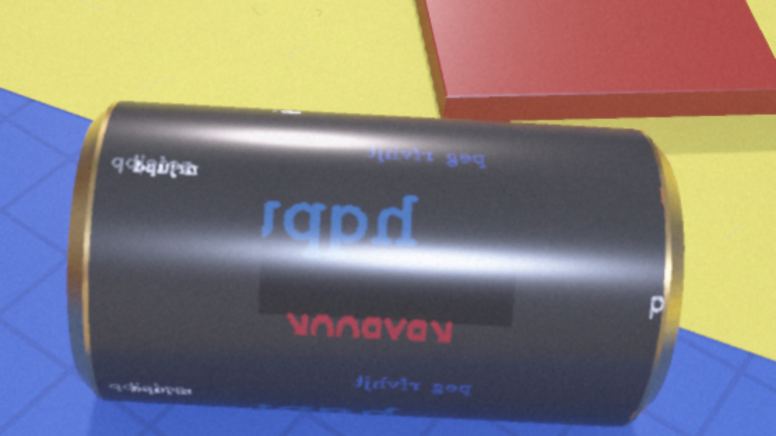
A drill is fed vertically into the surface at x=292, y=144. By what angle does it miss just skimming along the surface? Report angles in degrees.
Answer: 85 degrees.
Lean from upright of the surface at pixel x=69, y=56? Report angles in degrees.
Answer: 90 degrees.
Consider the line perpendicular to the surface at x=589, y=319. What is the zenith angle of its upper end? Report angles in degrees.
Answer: 54 degrees.
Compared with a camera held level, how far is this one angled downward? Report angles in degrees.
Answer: 47 degrees.
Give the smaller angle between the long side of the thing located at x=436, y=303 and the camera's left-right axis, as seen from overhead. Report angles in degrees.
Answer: 0 degrees.
